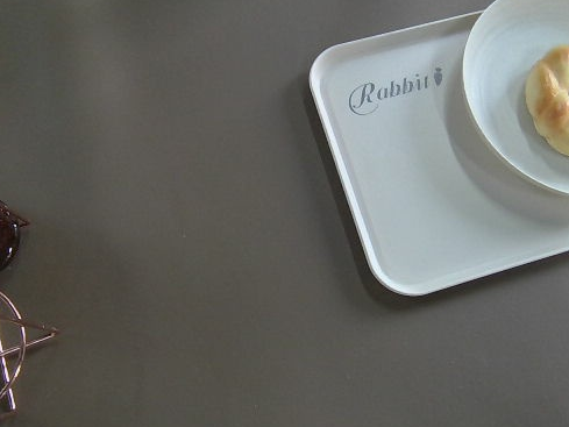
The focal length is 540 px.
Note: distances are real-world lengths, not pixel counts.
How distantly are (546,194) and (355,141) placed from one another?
160mm

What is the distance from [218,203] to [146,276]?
7.8cm

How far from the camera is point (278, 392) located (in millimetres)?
385

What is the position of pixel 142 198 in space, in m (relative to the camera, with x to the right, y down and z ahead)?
(-0.110, -0.012, 0.431)

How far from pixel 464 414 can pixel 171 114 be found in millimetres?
325

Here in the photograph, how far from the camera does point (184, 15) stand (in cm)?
48.3

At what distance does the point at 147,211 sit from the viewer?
42.8 cm

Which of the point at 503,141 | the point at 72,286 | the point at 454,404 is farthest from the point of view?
the point at 503,141

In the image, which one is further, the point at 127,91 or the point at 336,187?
the point at 127,91

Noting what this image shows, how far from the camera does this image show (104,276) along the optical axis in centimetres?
41.3

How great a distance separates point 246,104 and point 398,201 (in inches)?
5.90

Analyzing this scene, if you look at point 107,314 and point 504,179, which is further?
point 504,179

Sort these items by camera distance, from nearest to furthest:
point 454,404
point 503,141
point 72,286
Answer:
point 454,404 → point 72,286 → point 503,141

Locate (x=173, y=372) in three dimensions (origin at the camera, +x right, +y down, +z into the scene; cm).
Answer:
(-7.9, 11.4, 39.0)

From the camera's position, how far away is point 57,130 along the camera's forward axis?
449mm

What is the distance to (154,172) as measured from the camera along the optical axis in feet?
1.435

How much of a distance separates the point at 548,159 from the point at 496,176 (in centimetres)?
4.6

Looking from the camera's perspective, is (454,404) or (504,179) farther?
(504,179)

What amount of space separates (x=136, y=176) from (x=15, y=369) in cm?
16.4

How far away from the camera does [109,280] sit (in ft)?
1.350

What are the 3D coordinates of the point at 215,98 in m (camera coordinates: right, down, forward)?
(-0.057, -0.096, 0.458)

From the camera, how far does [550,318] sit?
39.8cm

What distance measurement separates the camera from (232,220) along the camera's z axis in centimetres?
42.5
